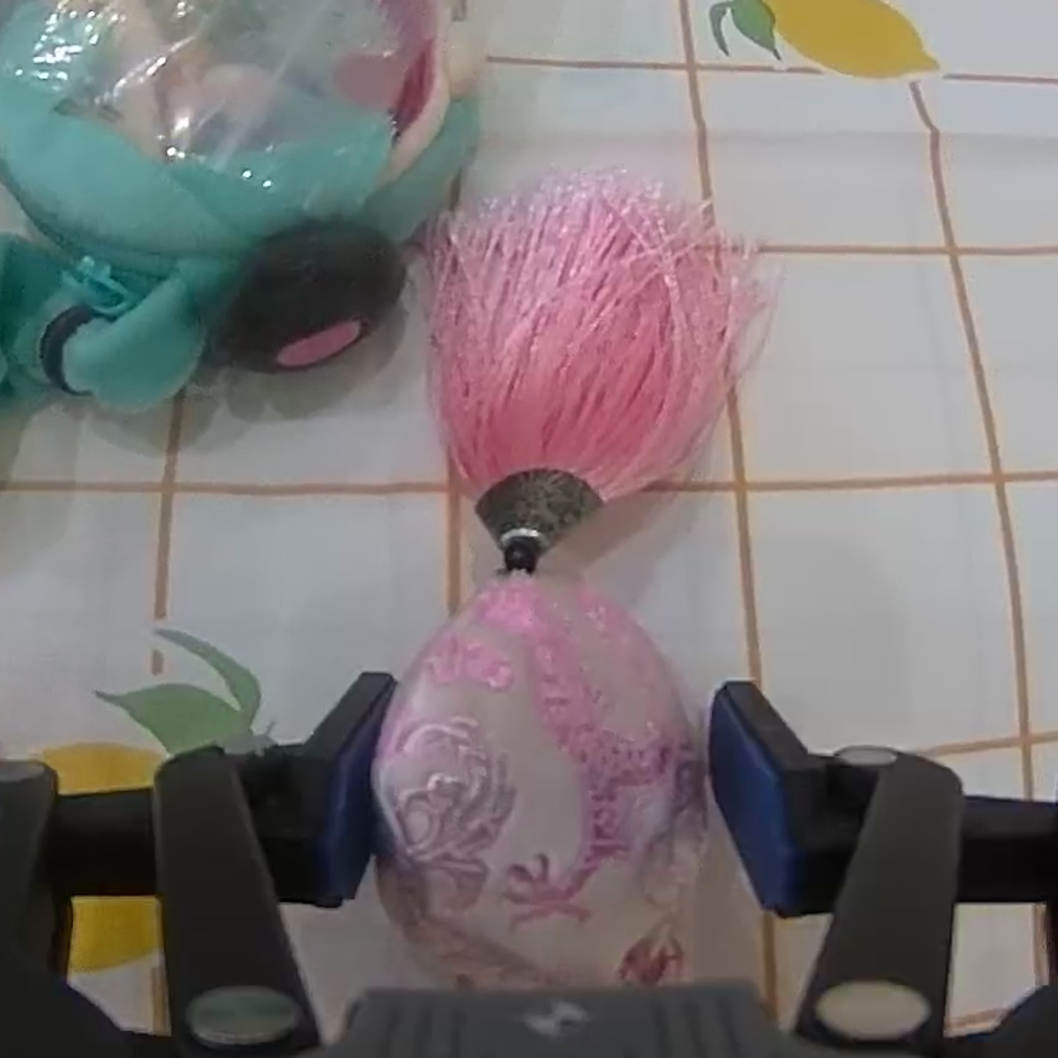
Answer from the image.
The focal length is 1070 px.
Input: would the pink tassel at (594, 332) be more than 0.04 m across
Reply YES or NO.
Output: YES.
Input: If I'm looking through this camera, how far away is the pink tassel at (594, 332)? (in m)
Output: About 0.172 m.
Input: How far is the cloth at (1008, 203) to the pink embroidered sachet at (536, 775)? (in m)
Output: About 0.160 m.
